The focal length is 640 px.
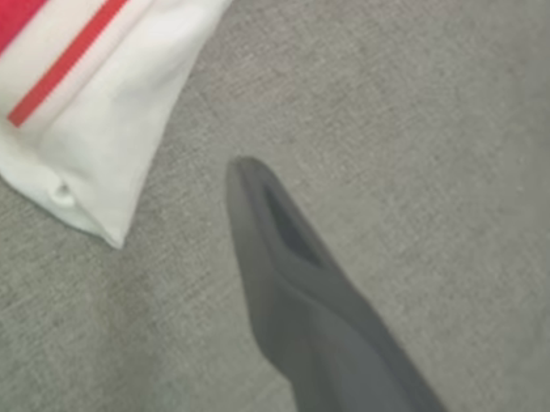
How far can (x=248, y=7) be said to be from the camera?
207mm

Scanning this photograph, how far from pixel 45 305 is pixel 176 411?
3.9 centimetres

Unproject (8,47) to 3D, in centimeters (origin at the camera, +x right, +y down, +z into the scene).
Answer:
(-5.3, -3.2, 11.9)

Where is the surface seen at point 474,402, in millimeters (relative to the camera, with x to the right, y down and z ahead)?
(53, 53, 199)

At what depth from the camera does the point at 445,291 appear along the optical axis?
0.21 metres

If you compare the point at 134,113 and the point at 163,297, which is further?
the point at 163,297

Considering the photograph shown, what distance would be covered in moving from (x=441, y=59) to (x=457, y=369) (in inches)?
4.22

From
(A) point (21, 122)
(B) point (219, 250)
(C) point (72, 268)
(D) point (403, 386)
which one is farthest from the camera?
(B) point (219, 250)

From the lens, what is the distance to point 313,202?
0.19m

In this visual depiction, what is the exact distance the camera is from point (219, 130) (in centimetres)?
18.3

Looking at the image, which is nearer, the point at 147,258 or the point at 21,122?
the point at 21,122

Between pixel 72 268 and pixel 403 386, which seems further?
pixel 72 268

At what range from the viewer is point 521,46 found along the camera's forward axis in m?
0.27

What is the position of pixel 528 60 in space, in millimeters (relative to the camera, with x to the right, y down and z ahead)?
(96, -57, 269)

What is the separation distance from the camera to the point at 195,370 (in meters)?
0.16

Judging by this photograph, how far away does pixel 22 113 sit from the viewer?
0.12m

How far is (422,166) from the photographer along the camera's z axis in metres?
0.22

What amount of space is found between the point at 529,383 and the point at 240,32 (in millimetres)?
135

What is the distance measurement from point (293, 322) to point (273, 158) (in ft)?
0.36

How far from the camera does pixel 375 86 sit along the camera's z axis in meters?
0.22

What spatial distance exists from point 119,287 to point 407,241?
3.61 inches

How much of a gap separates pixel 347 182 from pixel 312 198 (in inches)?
0.57

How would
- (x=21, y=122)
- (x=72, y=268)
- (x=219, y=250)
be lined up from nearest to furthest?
(x=21, y=122) → (x=72, y=268) → (x=219, y=250)
